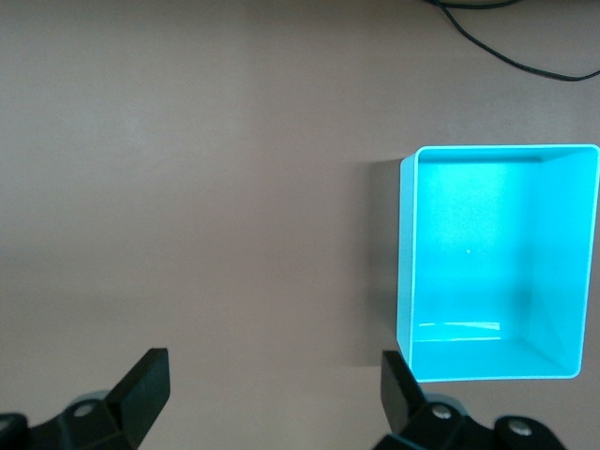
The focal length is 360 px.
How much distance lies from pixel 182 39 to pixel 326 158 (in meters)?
0.275

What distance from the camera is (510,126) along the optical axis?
54.7 centimetres

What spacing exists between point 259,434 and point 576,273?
0.536 m

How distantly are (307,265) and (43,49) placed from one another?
1.658 ft

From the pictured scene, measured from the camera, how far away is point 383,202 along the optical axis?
559mm

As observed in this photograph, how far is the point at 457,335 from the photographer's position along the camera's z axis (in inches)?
22.62

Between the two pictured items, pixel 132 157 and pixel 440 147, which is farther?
pixel 132 157

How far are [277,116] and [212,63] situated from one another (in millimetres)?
124

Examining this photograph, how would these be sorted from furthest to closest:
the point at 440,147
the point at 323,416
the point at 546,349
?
the point at 323,416 > the point at 546,349 > the point at 440,147

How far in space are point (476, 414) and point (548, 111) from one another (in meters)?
0.498

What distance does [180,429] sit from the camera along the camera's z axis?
1.961 ft

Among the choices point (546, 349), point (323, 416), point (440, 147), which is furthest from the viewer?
point (323, 416)

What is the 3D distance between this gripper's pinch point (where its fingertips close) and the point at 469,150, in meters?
0.392

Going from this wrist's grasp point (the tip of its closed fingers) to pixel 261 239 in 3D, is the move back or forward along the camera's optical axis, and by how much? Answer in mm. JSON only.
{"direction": "forward", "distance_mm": 400}

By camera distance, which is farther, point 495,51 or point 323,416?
point 323,416

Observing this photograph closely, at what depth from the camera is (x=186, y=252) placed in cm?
56.5

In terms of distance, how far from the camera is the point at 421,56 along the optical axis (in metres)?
0.534

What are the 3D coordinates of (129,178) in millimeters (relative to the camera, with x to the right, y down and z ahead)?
(-263, -73, 551)

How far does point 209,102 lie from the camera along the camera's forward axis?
53.9 cm

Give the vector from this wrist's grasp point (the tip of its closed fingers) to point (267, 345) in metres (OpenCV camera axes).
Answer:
(-0.045, 0.132, 0.419)

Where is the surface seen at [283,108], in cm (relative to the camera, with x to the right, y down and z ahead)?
(-2.8, -17.7, 54.1)

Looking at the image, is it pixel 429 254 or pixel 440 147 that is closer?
pixel 440 147

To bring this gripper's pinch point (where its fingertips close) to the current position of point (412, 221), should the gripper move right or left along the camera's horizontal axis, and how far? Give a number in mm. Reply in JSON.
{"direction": "right", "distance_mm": 155}

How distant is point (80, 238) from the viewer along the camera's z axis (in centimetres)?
56.1

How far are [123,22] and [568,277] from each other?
2.390 feet

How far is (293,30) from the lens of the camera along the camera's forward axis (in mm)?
529

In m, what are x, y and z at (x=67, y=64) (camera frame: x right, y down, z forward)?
(-0.347, -0.240, 0.531)
